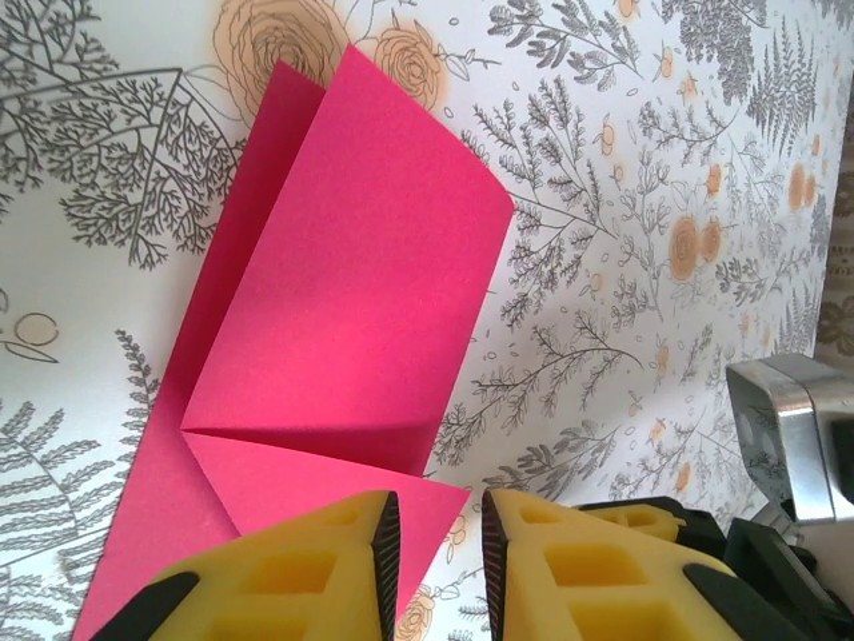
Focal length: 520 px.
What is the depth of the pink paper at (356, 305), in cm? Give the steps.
True span ≈ 10.6 cm
Endpoints: (301, 449), (428, 117)
Span in pixels = √((428 − 301)² + (449 − 117)²) = 355 px
Depth = focal length × true span ÷ span in pixels = 520 × 10.6 ÷ 355 = 15.5 cm
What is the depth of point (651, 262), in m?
0.291
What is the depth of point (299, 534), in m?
0.073
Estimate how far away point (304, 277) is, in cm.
14.2
